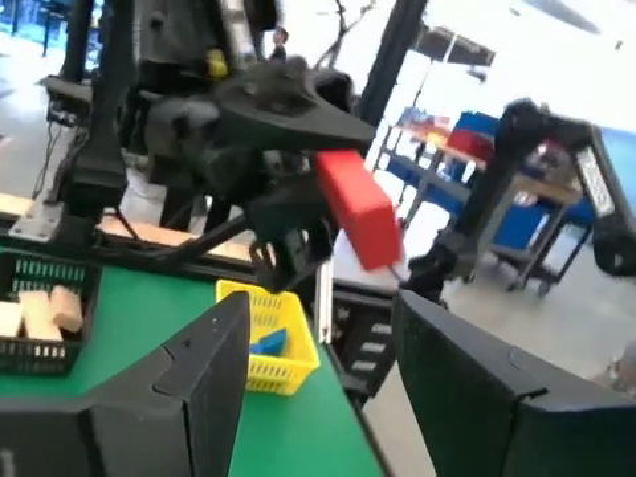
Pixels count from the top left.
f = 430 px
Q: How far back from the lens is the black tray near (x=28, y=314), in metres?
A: I'd say 0.420 m.
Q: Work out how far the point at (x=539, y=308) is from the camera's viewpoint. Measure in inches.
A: 155.3 in or so.
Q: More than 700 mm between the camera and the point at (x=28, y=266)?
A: no
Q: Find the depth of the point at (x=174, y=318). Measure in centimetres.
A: Close to 53.6 cm.
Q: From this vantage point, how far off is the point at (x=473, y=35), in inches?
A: Roughly 187.5 in from the viewpoint.
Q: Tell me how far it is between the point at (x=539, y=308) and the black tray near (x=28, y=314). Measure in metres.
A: I'd say 4.212 m.
